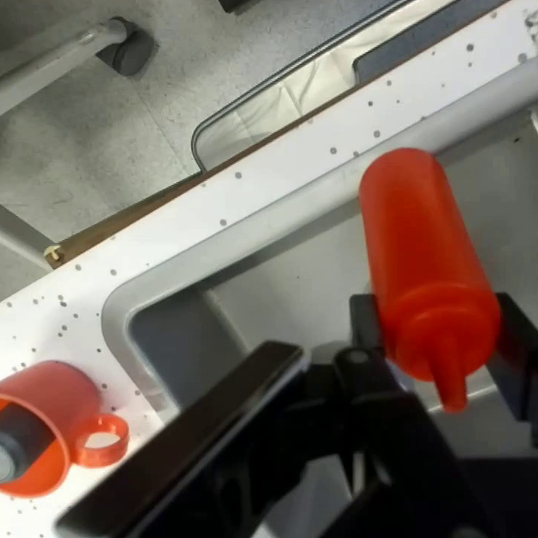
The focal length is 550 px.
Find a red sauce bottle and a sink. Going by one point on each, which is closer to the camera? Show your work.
Red sauce bottle: pixel (416, 232), depth ≈ 16.8 cm
Sink: pixel (527, 217), depth ≈ 28.9 cm
Depths: 16.8 < 28.9
Closer: red sauce bottle
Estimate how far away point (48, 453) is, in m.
0.259
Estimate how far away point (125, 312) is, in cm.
26.6
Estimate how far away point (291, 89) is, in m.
0.350
